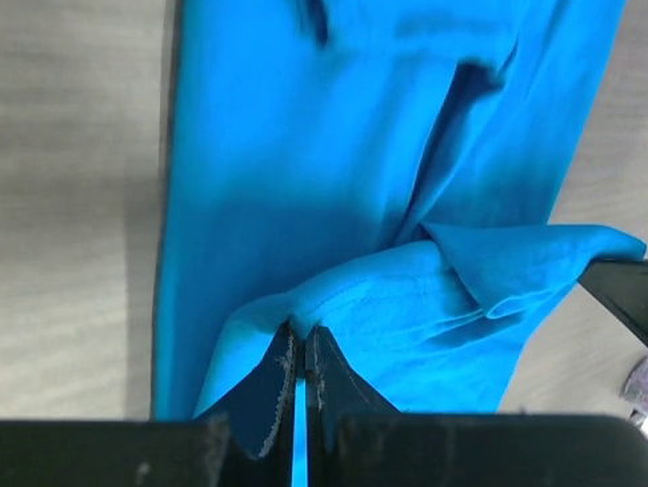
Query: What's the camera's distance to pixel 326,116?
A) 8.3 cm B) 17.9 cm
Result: B)
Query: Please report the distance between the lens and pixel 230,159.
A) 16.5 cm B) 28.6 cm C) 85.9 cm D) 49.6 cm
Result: A)
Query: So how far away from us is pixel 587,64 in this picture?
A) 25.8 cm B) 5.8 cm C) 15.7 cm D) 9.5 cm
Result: A)
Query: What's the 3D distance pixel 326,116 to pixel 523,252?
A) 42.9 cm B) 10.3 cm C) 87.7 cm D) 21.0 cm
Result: B)
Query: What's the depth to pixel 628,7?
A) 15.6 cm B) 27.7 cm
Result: B)
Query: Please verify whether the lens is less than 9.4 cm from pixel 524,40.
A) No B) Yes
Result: A)
